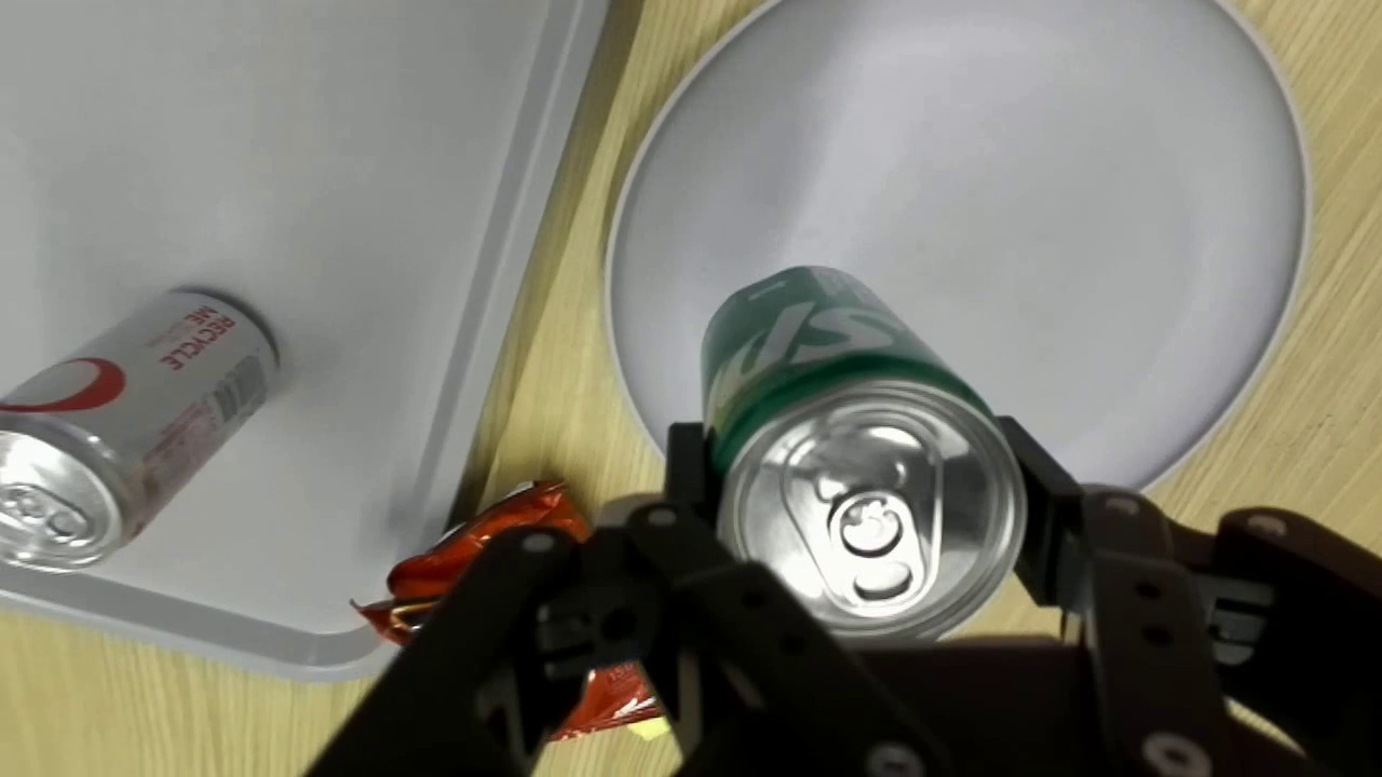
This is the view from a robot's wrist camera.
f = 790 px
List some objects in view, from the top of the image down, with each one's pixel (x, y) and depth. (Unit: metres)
1. gray tray: [375, 179], 0.295 m
2. light gray plate: [1095, 213], 0.300 m
3. white soda can: [98, 441], 0.239 m
4. red snack bag: [617, 696], 0.381 m

